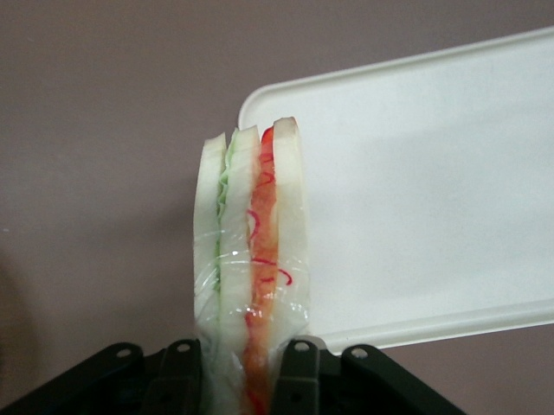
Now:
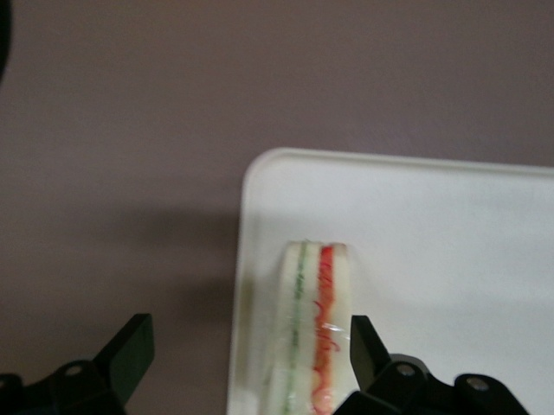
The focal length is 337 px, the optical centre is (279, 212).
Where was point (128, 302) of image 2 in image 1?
[170, 260]
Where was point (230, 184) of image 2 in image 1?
hidden
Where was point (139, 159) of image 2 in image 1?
[142, 134]
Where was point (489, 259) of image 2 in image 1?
[468, 135]
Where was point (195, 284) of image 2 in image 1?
hidden
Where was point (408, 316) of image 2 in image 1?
[410, 205]
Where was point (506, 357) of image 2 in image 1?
[501, 215]
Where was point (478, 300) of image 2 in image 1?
[466, 174]
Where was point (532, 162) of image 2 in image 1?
[486, 37]
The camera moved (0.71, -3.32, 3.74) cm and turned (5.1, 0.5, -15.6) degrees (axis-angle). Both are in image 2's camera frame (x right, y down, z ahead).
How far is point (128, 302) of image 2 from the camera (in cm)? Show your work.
Same point in image 1: (170, 260)
Lens distortion: small
With the camera's turn undone = (170, 260) rotated by (-5.1, -0.5, 15.6) degrees = (152, 259)
Disparity in y = 259 - 302 = -43 px
Pixels from centre = 259 - 212 = 47 px
Depth = (focal length * move down - pixels from centre * move ahead) / disparity = (337 * (-3.32) - 47 * 3.74) / (-43) = (-1118.84 - 175.78) / (-43) = -1294.62 / (-43) = 30.1 cm
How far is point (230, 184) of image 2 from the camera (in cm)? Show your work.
Same point in image 1: hidden, so can't triangulate
Depth: about 28.3 cm
